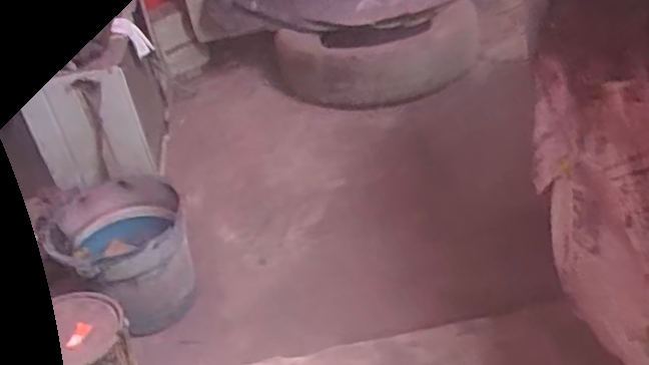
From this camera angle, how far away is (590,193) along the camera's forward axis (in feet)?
3.371

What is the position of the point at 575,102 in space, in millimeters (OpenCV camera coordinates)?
(367, -116, 1001)

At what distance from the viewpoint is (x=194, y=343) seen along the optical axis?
4.093 feet

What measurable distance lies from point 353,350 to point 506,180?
59.5cm

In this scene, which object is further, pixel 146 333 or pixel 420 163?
pixel 420 163

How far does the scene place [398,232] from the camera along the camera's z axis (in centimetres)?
139.4

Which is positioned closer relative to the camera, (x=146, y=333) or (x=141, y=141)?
(x=146, y=333)

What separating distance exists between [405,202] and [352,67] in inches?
14.80

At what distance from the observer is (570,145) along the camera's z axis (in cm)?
105.7

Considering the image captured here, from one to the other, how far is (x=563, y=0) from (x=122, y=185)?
0.792 m

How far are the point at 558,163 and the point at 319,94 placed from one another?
0.795m

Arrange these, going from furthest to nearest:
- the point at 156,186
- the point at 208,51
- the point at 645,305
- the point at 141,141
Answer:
the point at 208,51 > the point at 141,141 > the point at 156,186 > the point at 645,305

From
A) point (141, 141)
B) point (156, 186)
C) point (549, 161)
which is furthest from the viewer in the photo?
point (141, 141)

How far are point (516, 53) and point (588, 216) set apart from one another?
98.4 centimetres

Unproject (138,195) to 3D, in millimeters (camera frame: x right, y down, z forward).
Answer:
(-337, 23, 1239)

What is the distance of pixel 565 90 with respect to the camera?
1.025 meters

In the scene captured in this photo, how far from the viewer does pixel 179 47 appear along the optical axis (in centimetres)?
166.7

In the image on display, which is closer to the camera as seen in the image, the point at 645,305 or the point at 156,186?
the point at 645,305

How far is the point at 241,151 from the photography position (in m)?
1.669

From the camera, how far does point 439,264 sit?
130.3 cm

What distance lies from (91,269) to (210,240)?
373 millimetres

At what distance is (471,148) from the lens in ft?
5.131

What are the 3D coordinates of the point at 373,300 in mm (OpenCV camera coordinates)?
(91, 220, 1279)
